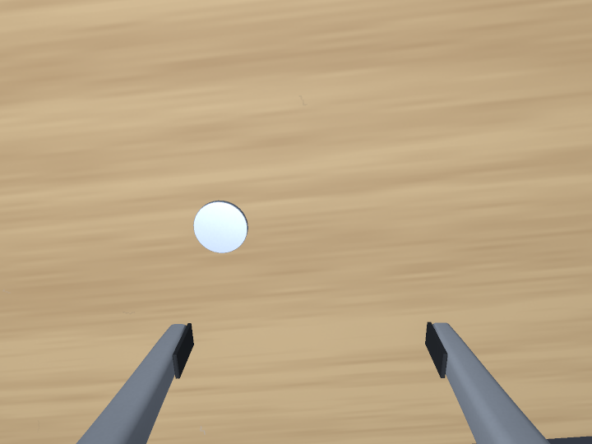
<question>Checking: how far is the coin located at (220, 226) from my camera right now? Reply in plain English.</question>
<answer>13.9 centimeters or so.</answer>
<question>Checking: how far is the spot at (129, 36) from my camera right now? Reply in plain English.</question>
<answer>12.4 centimeters or so.</answer>
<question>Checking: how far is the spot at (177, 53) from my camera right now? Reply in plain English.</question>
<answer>12.5 centimeters or so.</answer>
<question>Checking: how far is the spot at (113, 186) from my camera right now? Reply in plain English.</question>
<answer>13.8 centimeters or so.</answer>
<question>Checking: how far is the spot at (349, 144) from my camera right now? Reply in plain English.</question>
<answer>13.2 centimeters or so.</answer>
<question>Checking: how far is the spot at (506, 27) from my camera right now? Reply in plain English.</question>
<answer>12.1 centimeters or so.</answer>
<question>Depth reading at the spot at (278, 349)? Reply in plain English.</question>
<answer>I'd say 15.6 centimeters.</answer>
